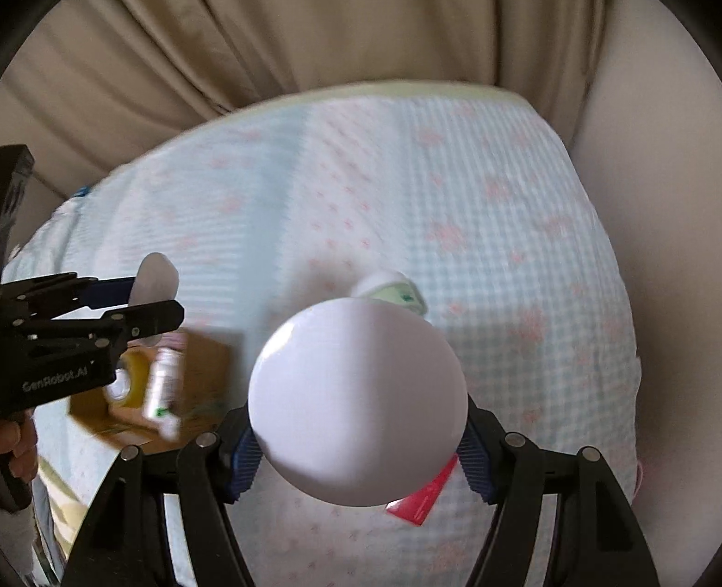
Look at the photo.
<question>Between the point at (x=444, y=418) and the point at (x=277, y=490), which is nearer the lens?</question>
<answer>The point at (x=444, y=418)</answer>
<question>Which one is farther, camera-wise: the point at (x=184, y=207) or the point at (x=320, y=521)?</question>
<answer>The point at (x=184, y=207)</answer>
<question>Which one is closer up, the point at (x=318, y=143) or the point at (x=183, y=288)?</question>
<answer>The point at (x=183, y=288)</answer>
